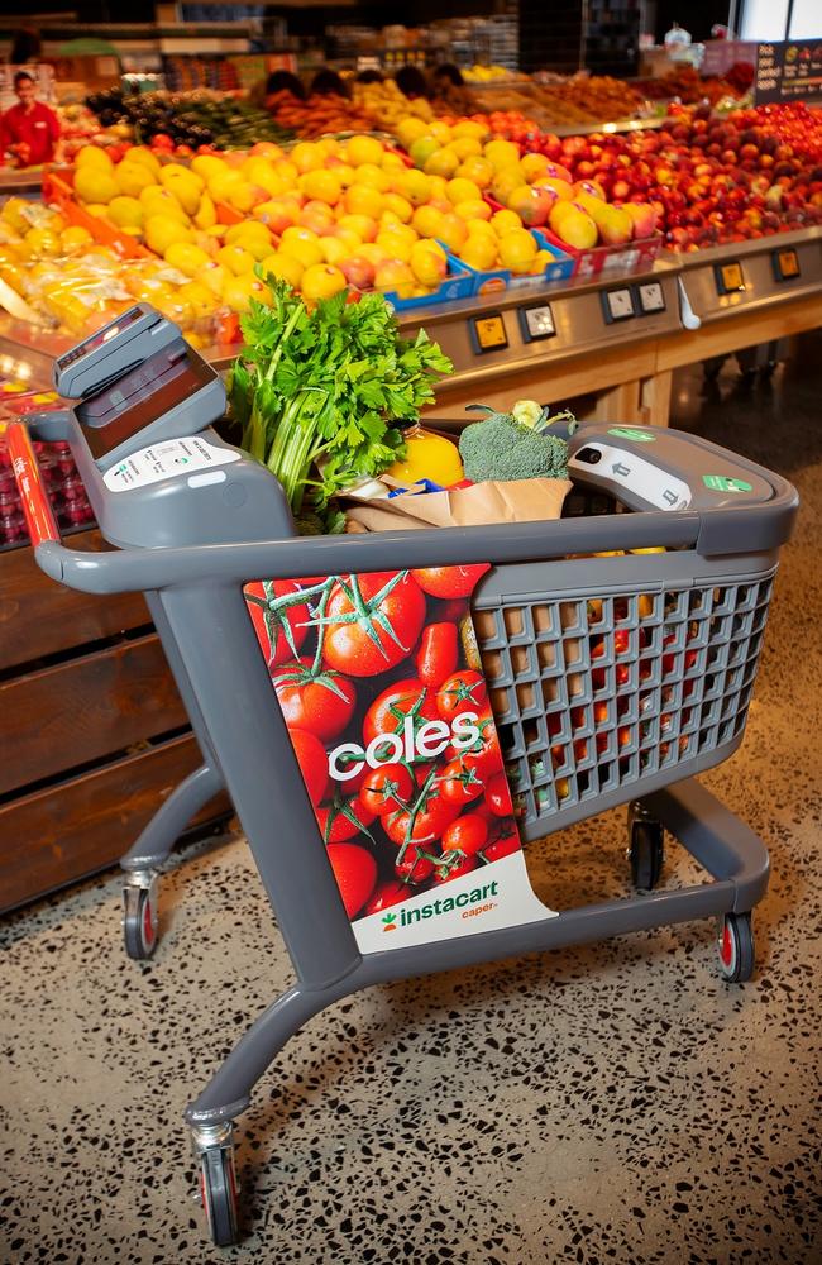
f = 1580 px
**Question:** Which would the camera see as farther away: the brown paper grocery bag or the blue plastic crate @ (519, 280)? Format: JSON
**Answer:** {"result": "blue plastic crate"}

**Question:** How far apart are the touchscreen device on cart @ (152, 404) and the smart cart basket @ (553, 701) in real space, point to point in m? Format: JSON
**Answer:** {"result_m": 0.66}

